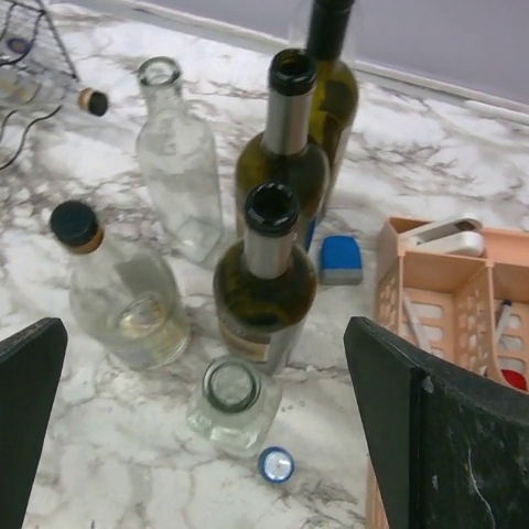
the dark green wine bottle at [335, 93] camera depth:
37.2 cm.
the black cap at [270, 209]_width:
2.6 cm.
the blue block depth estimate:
51.8 cm.
